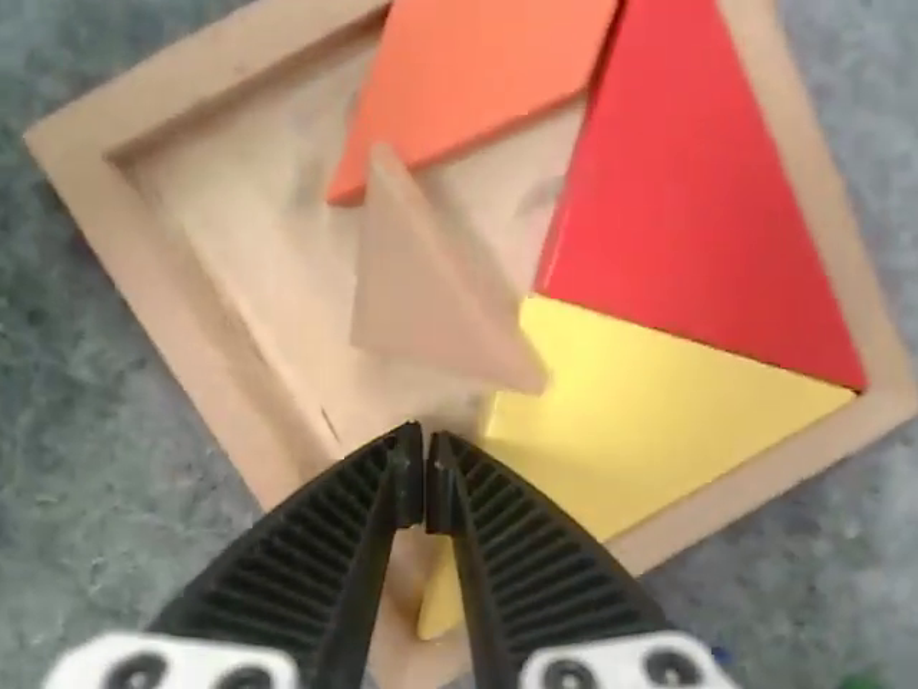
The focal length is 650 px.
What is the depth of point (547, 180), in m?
0.121
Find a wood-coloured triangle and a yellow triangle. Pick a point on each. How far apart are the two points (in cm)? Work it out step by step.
Wood-coloured triangle: at (415, 282), depth ≈ 12.1 cm
Yellow triangle: at (660, 415), depth ≈ 12.7 cm
Difference in the image plane ≈ 5.4 cm
Depth difference = 12.7 - 12.1 = 0.6 cm
Distance = sqrt(difference in the image plane^2 + depth difference^2) = sqrt(5.4^2 + 0.6^2) = 5.4 cm
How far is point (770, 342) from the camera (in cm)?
12.5
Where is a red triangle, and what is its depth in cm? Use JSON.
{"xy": [690, 216], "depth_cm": 11.9}
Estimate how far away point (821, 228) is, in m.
0.123
